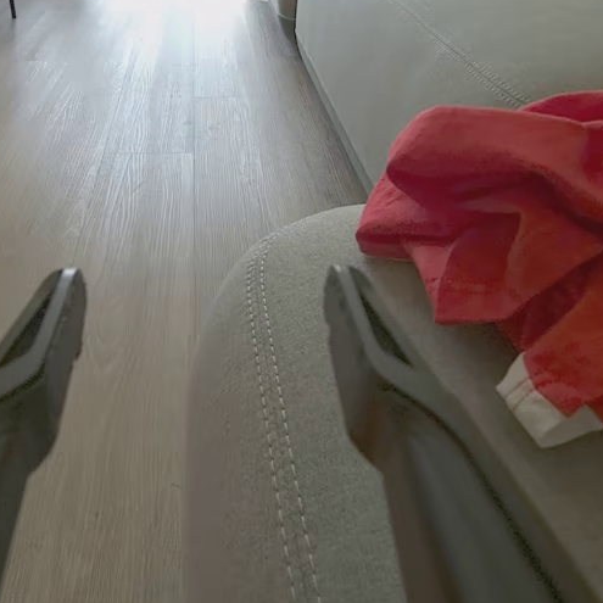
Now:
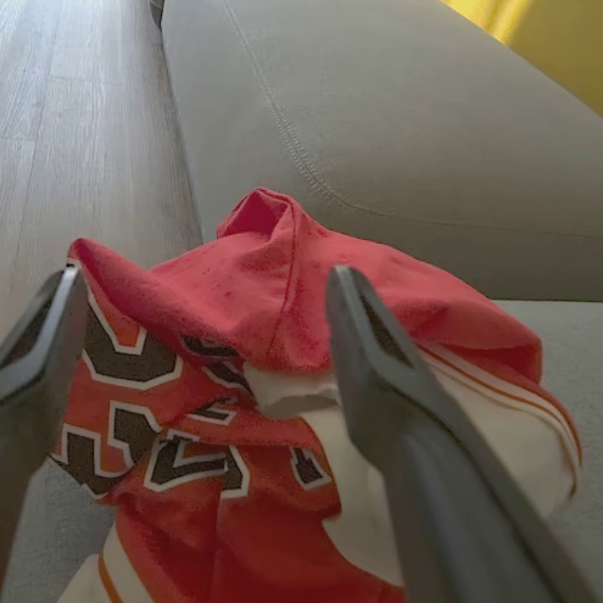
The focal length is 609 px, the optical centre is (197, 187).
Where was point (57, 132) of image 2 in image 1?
[212, 142]
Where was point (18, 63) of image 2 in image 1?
[165, 90]
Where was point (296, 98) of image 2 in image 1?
[472, 36]
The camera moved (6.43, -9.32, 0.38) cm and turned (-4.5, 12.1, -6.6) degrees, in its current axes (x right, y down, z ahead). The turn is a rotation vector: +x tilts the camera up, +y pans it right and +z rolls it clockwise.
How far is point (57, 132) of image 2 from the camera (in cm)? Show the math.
In image 1: (212, 142)
Lens distortion: small
With the camera's turn undone = (212, 142) rotated by (4.5, -12.1, 6.6) degrees = (90, 87)
Disparity in y = 87 − 132 = -45 px
Pixels from centre = 87 − 187 = -100 px
Depth = (focal length × move down − pixels from centre × move ahead) ÷ disparity = (609 × (-9.32) − (-100) × 0.38) ÷ (-45) = (-5675.88 − (-38)) ÷ (-45) = -5637.88 ÷ (-45) = 125.3 cm
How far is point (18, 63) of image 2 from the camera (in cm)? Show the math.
In image 1: (165, 90)
Lens distortion: small
With the camera's turn undone = (165, 90) rotated by (4.5, -12.1, 6.6) degrees = (46, 25)
Disparity in y = 25 − 63 = -38 px
Pixels from centre = 25 − 187 = -162 px
Depth = (focal length × move down − pixels from centre × move ahead) ÷ disparity = (609 × (-9.32) − (-162) × 0.38) ÷ (-38) = (-5675.88 − (-61.56)) ÷ (-38) = -5614.32 ÷ (-38) = 147.7 cm
